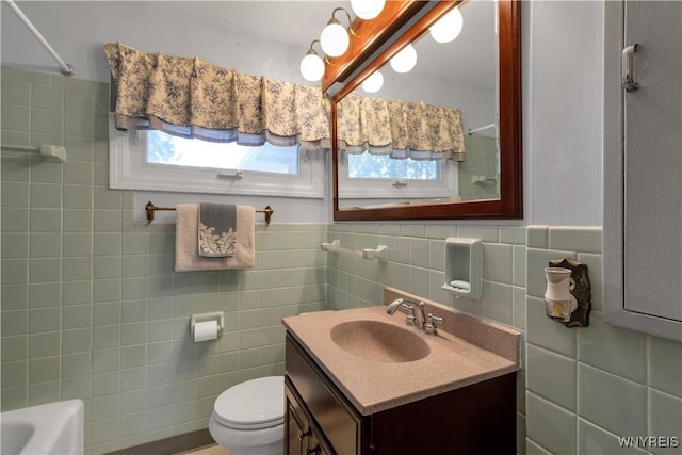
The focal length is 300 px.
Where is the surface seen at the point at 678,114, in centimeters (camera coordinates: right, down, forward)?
(54, -18, 48)

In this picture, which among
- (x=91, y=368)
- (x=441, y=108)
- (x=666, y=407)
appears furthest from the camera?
(x=91, y=368)

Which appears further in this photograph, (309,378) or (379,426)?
(309,378)

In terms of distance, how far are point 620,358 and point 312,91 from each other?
5.90 feet

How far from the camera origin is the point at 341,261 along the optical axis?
5.89ft

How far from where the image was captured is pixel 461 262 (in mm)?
996

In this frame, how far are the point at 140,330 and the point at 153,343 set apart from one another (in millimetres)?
98

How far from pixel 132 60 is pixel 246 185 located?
2.59 feet

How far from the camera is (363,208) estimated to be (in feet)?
5.13

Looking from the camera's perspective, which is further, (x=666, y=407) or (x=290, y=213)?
(x=290, y=213)

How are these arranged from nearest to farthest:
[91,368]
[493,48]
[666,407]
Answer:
[666,407]
[493,48]
[91,368]

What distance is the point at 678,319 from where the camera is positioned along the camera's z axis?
48 cm

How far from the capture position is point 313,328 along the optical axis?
1.06 metres

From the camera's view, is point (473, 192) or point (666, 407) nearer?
point (666, 407)

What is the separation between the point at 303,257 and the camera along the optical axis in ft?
6.24

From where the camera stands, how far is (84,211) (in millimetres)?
1443

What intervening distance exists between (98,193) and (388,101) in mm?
1471

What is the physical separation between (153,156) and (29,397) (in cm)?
126

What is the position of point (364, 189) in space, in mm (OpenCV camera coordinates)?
(129, -206, 1599)

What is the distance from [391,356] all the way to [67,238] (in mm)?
1582

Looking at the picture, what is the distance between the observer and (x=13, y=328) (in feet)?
4.42

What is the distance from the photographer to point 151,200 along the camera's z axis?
1.56m

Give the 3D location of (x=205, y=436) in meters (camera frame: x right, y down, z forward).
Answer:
(-0.76, 1.16, 1.66)
